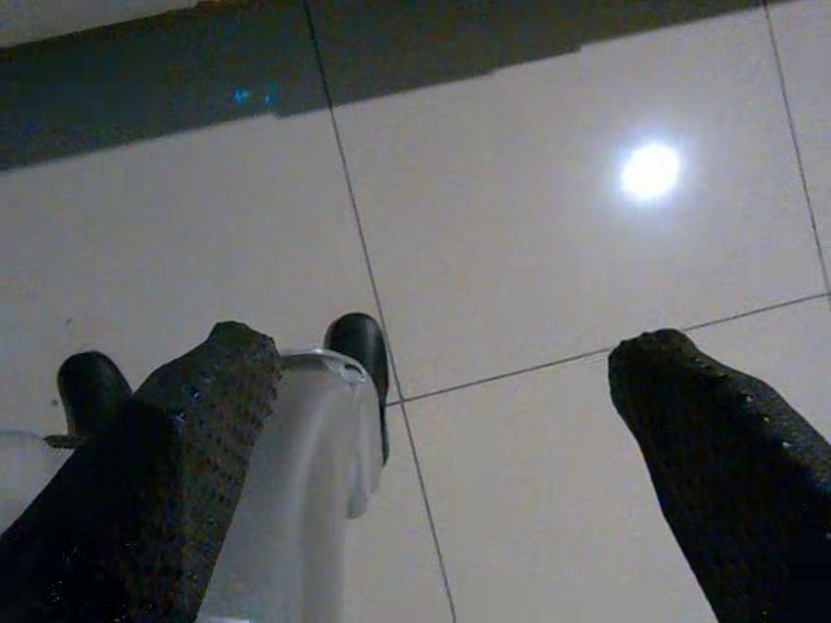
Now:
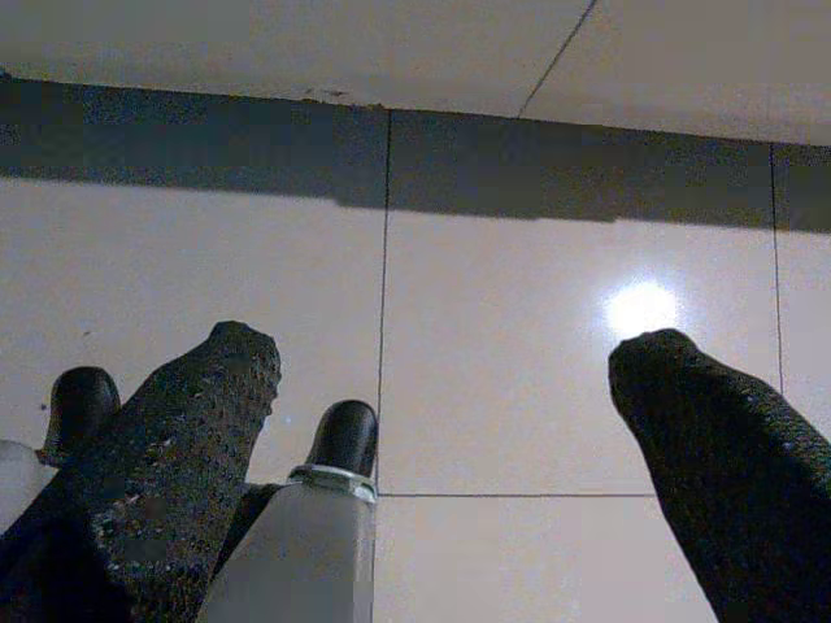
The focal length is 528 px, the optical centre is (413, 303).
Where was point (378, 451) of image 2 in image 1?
[389, 357]
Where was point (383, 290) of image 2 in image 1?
[351, 194]
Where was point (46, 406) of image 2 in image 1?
[57, 401]
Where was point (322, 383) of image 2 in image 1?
[316, 306]
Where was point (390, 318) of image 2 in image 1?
[366, 222]
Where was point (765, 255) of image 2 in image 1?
[761, 40]
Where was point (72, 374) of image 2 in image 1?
[69, 364]
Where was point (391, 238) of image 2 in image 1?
[344, 137]
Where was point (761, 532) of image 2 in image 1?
on the gripper
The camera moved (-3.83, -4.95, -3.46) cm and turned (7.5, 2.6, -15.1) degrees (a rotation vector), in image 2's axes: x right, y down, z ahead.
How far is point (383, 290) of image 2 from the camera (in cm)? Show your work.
Same point in image 1: (351, 194)
Lens distortion: small
Without the rotation = (351, 194) rotated by (-7.5, -2.6, 15.1) degrees = (349, 248)
Shift in y = 248 - 290 = -42 px
Pixels from centre = 248 - 303 = -55 px
Depth = (focal length · move down - pixels from centre · move ahead) / shift = (528 · (-4.95) - (-55) · (-3.46)) / (-42) = (-2613.6 - 190.3) / (-42) = -2803.9 / (-42) = 66.8 cm
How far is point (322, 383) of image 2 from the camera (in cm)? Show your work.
Same point in image 1: (316, 306)
Lens distortion: small
Without the rotation = (316, 306) rotated by (-7.5, -2.6, 15.1) degrees = (284, 346)
Shift in x = 284 - 322 = -38 px
Pixels from centre = 284 - 413 = -129 px
Depth = (focal length · move right - pixels from centre · move ahead) / shift = (528 · (-3.83) - (-129) · (-3.46)) / (-38) = (-2022.24 - 446.34) / (-38) = -2468.58 / (-38) = 65.0 cm
